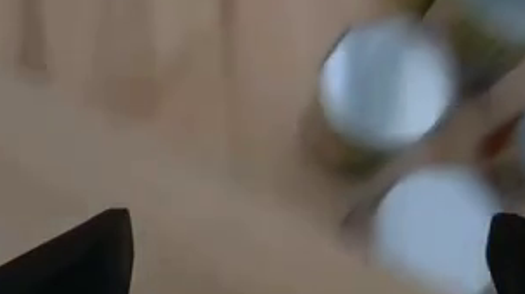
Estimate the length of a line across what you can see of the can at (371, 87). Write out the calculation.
True size ≈ 6.4 cm
Opposite edges: (339, 39), (409, 144)
Size in pixels = √((409 - 339)² + (144 - 39)²) = 126 px
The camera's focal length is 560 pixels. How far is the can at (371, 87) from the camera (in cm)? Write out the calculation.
Depth = focal length × true size / size in pixels = 560 × 6.4 / 126 = 28.4 cm
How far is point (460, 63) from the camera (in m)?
0.330
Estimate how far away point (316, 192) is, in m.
0.364
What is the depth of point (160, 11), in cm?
39.0
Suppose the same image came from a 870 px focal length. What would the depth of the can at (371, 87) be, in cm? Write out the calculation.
Depth = focal length × true size / size in pixels = 870 × 6.4 / 126 = 44.2 cm
